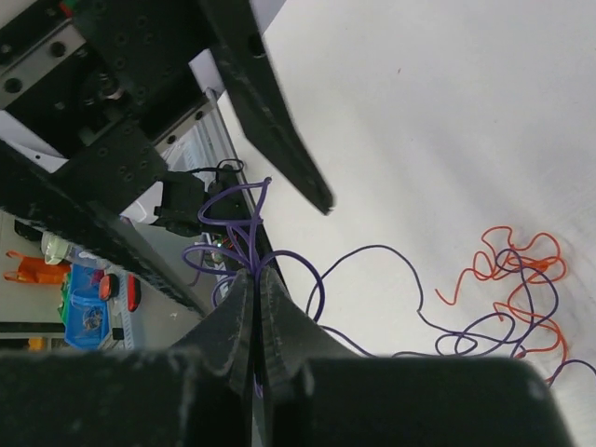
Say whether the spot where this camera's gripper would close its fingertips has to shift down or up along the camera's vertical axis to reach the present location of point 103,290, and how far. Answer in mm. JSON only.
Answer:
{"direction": "down", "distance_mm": 147}

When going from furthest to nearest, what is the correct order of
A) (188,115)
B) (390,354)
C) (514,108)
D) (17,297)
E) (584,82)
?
(17,297) > (390,354) > (514,108) > (584,82) > (188,115)

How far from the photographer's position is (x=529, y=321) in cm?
33.5

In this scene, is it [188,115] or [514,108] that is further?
[514,108]

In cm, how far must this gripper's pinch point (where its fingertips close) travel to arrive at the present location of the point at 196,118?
11.0

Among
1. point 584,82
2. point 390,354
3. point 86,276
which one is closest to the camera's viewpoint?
point 584,82

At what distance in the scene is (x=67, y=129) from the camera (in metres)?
0.164

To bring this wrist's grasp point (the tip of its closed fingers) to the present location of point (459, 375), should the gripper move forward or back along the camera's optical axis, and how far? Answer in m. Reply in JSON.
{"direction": "back", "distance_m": 0.116}

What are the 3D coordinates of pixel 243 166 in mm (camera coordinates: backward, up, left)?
(-654, 93, 90)

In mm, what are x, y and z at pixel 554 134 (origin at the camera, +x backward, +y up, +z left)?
(-347, 73, -209)

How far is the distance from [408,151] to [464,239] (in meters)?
0.115

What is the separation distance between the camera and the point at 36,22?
130mm

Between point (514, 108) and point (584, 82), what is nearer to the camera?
point (584, 82)

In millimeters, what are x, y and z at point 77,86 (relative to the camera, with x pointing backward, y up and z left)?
(-155, 56, 89)

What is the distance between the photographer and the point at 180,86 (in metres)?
0.196

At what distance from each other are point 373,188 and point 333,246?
83 mm

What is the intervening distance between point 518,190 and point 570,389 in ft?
0.519

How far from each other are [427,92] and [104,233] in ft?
1.257

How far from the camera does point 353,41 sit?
532 mm

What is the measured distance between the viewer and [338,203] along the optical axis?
0.498 metres

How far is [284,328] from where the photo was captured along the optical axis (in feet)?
0.284

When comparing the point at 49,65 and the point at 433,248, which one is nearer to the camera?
the point at 49,65

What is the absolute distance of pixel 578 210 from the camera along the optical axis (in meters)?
0.326

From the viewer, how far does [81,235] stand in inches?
5.99

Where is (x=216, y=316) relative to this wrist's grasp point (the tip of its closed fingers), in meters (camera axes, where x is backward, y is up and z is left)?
(0.054, -0.003, 0.005)

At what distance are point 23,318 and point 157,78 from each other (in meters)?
2.773

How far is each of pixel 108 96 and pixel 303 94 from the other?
0.450 meters
